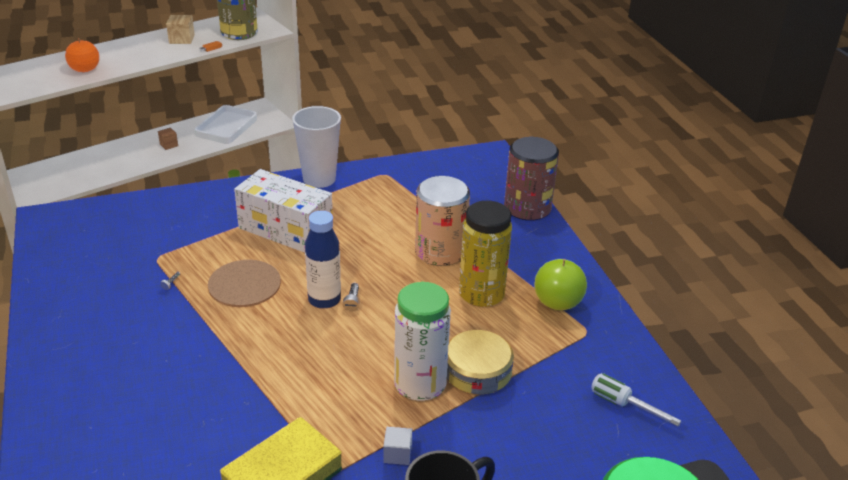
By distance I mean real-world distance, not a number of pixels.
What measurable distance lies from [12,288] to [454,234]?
0.606 meters

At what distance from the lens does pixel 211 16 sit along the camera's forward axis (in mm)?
3477

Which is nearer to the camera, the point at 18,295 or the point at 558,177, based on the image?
the point at 18,295

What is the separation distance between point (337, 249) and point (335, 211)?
0.233m

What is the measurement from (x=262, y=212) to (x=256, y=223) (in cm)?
2.7

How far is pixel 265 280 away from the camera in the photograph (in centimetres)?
126.5

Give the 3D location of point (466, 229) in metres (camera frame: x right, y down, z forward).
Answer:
(0.055, -0.013, 1.180)

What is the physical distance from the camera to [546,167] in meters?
1.354

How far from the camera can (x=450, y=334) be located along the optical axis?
119.4cm

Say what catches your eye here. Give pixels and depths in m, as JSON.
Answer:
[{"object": "can", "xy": [440, 220], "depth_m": 1.257}, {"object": "box", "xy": [279, 207], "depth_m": 1.300}]

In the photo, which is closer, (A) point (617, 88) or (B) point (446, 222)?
(B) point (446, 222)

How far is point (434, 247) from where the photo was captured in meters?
1.286

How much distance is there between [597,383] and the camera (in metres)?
1.104

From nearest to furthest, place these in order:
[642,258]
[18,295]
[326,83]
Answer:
[18,295] → [642,258] → [326,83]

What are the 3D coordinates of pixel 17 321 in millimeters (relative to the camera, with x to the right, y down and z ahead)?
(-528, 106, 1193)

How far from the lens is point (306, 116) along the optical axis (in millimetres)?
1450

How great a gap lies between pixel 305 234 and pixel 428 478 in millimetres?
465

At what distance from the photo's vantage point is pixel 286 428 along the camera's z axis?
101.6cm
